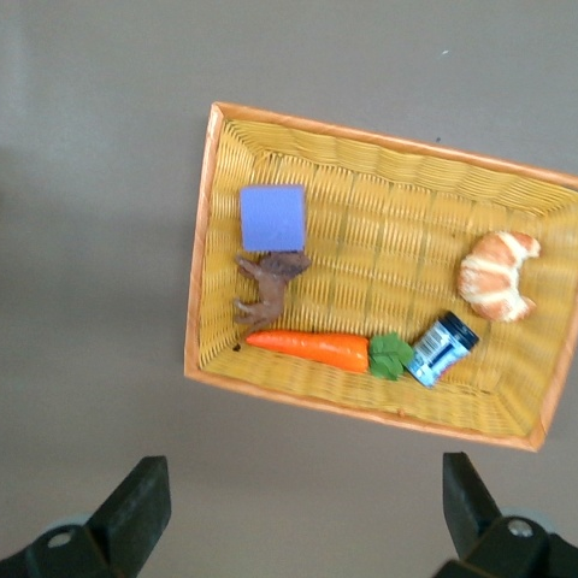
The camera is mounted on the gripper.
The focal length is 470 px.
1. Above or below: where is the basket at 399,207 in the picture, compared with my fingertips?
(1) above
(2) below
1
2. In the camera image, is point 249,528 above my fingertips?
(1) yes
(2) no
2
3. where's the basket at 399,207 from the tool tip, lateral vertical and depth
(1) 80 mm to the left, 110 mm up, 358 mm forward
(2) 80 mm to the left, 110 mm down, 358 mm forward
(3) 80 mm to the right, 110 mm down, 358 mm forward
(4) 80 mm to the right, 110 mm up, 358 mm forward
4
